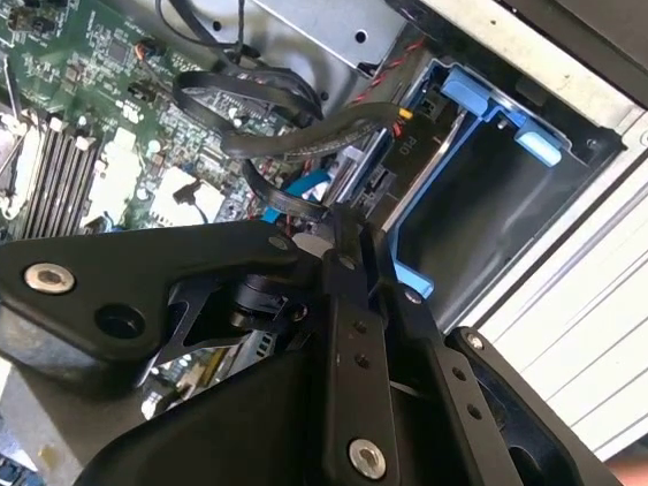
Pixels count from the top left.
(1) If I drew a straight line from the spot at [311, 96] to the spot at [428, 128], how long would it be, in inches? Round it.
Solution: 6
(2) Compute the depth of the spot at [88, 66] in camera coordinates. Use inches. Round it.
Solution: 13
(3) What's the distance from my viewpoint to the spot at [311, 96], in inches? Round it.
Solution: 12
(4) How far into the scene is the spot at [122, 160], counting from the camera, in inches? Round it.
Solution: 14
(5) Estimate the camera's range to the spot at [573, 153]. Use inches. Round it.
Solution: 6
(6) Tell me how far it is between the spot at [18, 321] and the spot at [361, 65]. Use inches. Round it.
Solution: 7
(7) the spot at [18, 321] vs the spot at [361, 65], which is further away
Solution: spot at [361, 65]
(8) The spot at [88, 66] from the spot at [122, 160], distance, in inches? Round it.
Solution: 3
